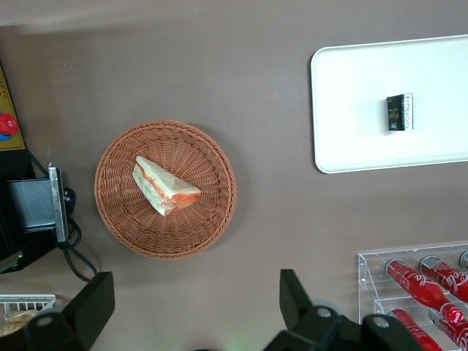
Q: Does the round reddish-brown wicker basket measure wider than 10 cm across? (Y/N)
A: Y.
Q: Give me the depth of the round reddish-brown wicker basket. No need to be exact.
A: Roughly 61 cm.
